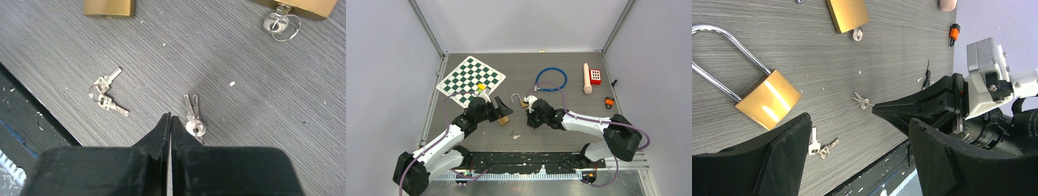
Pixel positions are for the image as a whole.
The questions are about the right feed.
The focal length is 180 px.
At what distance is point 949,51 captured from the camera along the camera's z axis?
2.076 feet

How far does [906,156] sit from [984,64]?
14.72 inches

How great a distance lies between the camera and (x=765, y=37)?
19.8 cm

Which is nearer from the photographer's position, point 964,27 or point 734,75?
point 734,75

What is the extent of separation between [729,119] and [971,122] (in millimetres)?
271

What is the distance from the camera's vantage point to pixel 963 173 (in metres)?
0.070

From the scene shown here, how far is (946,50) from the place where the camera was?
61.3cm

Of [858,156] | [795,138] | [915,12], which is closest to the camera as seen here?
[795,138]

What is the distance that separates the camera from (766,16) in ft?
0.643

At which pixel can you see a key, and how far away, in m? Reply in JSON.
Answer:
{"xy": [857, 35], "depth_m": 0.285}

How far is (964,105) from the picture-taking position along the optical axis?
201 millimetres

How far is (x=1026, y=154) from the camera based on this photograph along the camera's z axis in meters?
0.191

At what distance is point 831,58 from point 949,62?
20.94 inches

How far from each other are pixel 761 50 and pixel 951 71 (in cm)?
65.9

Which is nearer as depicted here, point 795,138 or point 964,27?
point 795,138

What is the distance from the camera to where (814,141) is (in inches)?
10.16

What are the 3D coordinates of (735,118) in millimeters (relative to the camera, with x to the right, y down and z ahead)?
(-138, 21, 186)

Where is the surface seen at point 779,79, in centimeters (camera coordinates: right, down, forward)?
(-9.7, -2.2, 20.0)
